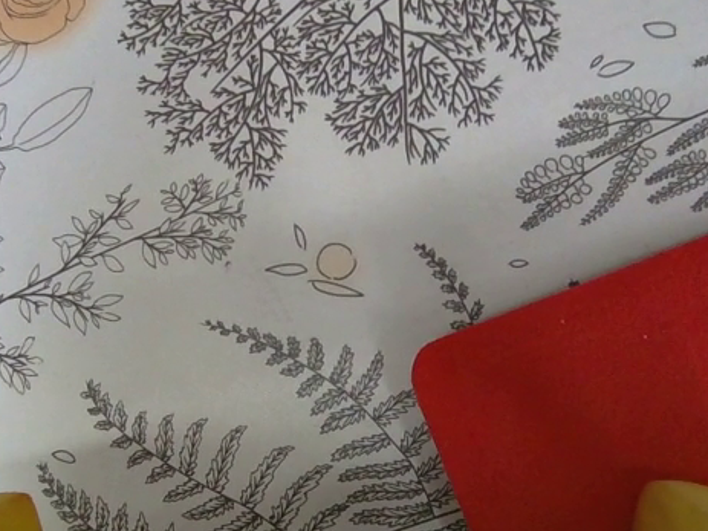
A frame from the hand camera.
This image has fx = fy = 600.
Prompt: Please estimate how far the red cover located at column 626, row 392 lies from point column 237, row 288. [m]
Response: That's roughly 0.072 meters.

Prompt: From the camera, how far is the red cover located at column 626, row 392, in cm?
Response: 10.0 centimeters or so.

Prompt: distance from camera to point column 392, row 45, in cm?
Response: Close to 11.8 centimeters.

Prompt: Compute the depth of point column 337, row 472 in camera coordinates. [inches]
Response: About 4.3 inches from the camera.

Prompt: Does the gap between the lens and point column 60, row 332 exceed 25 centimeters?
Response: no

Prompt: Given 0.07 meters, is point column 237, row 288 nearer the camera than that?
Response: no

